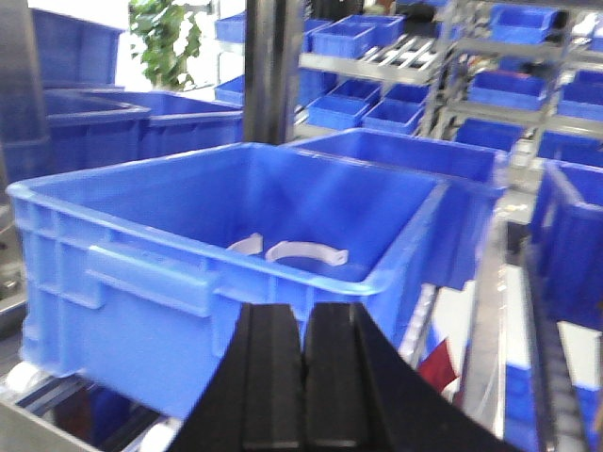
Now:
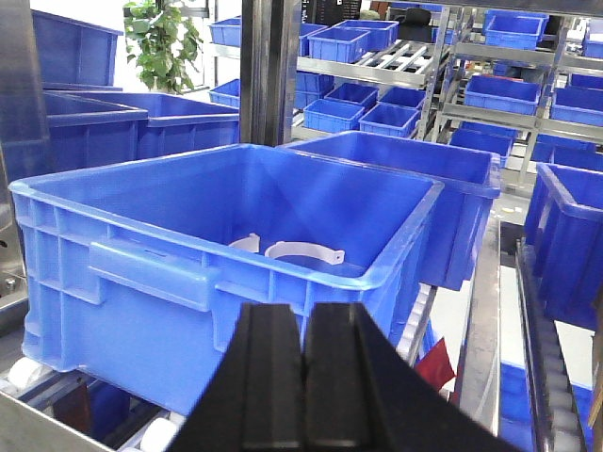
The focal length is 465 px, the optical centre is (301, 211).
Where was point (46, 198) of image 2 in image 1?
[45, 200]
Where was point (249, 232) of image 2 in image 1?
[251, 232]
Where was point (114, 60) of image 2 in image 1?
[116, 59]
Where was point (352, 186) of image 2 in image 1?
[355, 186]
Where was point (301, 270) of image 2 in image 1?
[303, 275]
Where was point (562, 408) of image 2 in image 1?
[566, 411]
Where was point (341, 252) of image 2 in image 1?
[345, 252]
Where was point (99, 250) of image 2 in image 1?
[98, 254]
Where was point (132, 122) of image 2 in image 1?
[133, 122]
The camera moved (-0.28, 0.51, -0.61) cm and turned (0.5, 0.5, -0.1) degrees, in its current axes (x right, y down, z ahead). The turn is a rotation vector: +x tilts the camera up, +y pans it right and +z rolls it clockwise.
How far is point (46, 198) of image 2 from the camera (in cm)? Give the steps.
In image 1: (45, 200)
Lens distortion: small
Corrected for the turn = (45, 200) rotated by (-0.5, -0.5, 0.1) degrees = (40, 204)
Shift in x = 40 - 46 = -6 px, too small to triangulate
Depth: about 36.8 cm
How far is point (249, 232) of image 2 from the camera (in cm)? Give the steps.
In image 1: (251, 232)
Lens distortion: small
Corrected for the turn = (251, 232) rotated by (-0.5, -0.5, 0.1) degrees = (247, 236)
Shift in y = 236 - 232 = 4 px, too small to triangulate
Depth: about 76.8 cm
